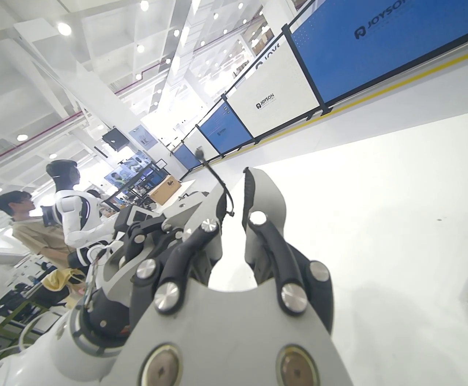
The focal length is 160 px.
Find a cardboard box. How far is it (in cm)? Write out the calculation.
Pixel: (163, 192)
Edge pixels: (153, 200), (175, 179)
Apparent size = √((175 - 153)² + (200 - 179)²) = 30 px
Real size ≈ 29.6 cm
Depth = focal length · real size / apparent size = 160 · 29.6 / 30 = 157.9 cm
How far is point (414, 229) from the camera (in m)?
0.205
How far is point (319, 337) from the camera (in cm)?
4.8
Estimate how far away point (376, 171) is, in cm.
30.2
